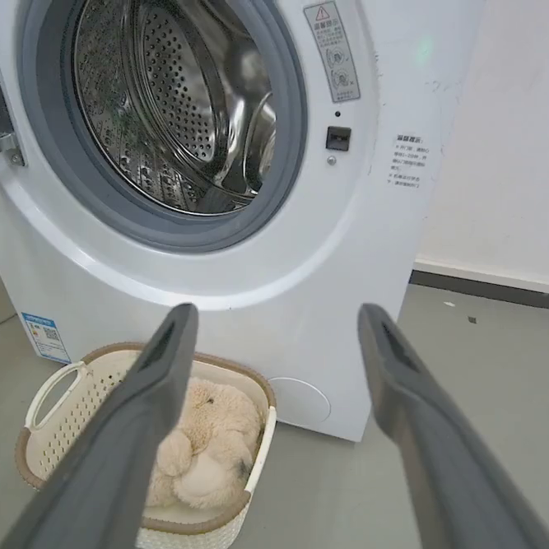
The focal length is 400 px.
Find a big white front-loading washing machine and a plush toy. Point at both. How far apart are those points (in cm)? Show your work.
Big white front-loading washing machine: at (192, 142), depth ~ 83.4 cm
Plush toy: at (207, 451), depth ~ 49.5 cm
Offset in the image plane ~ 51.7 cm
Depth offset = 83.4 - 49.5 = 33.9 cm
Distance = sqrt(offset in the image plane**2 + depth offset**2) = sqrt(51.7**2 + 33.9**2) = 61.8 cm
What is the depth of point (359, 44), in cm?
33.2
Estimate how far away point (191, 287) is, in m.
0.551
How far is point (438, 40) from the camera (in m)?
0.304
